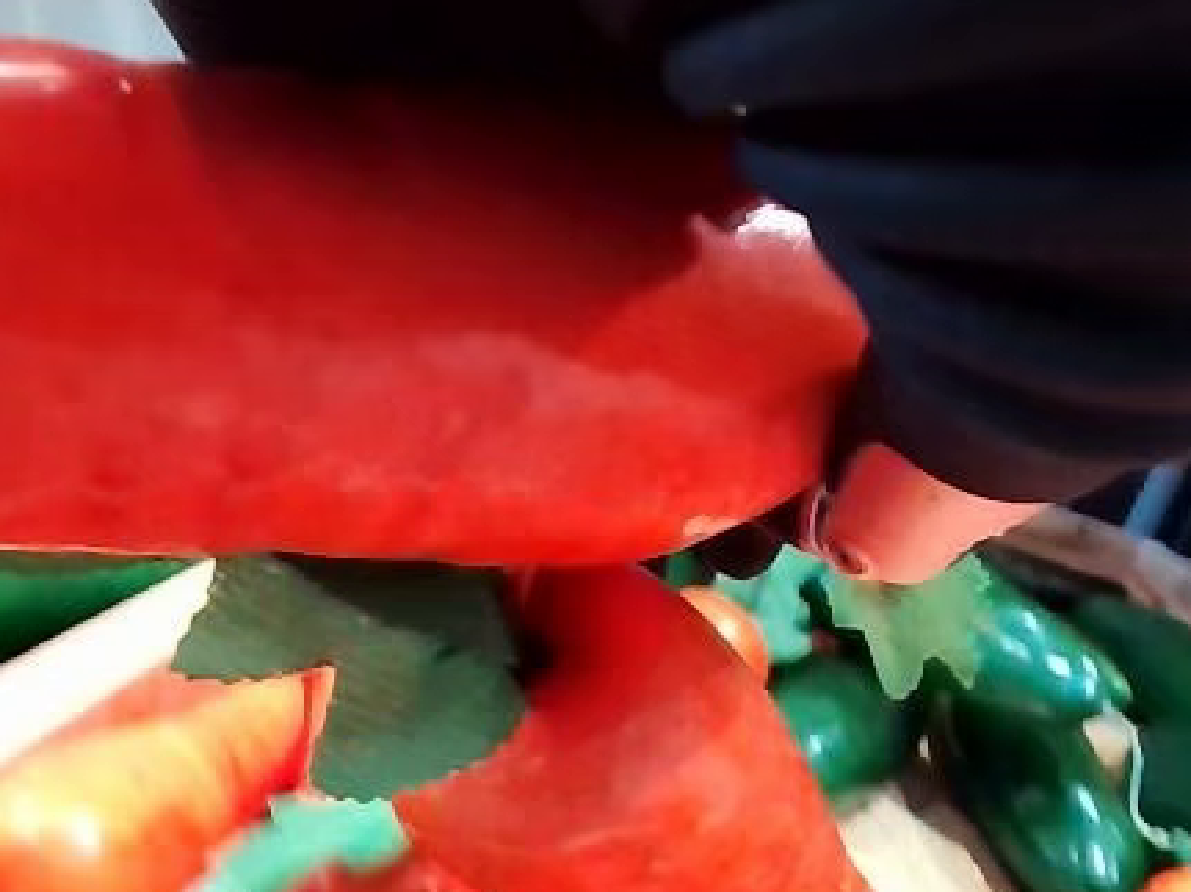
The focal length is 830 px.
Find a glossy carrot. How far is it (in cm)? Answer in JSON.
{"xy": [26, 294], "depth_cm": 5.7}
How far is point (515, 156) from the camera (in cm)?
6.8
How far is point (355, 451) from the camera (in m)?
0.069
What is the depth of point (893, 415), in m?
0.078
